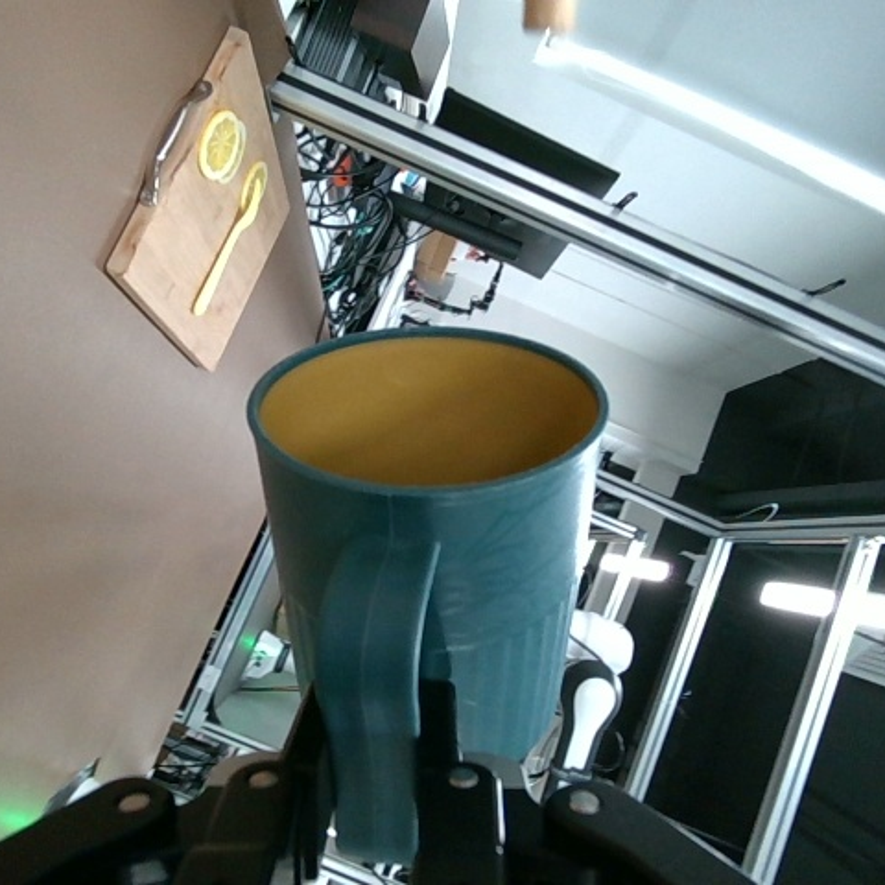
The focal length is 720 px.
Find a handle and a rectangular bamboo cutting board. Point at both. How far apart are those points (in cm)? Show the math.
Handle: at (378, 585), depth ≈ 12.2 cm
Rectangular bamboo cutting board: at (170, 240), depth ≈ 62.5 cm
Difference across the image ≈ 29.9 cm
Depth difference = 62.5 − 12.2 = 50.3 cm
Straight-line distance = √(difference across the image² + depth difference²) = √(29.9² + 50.3²) = 58.5 cm
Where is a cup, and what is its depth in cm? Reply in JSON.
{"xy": [428, 460], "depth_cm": 19.7}
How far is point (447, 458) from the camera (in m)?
0.20
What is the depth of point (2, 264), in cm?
43.9
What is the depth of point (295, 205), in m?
0.99
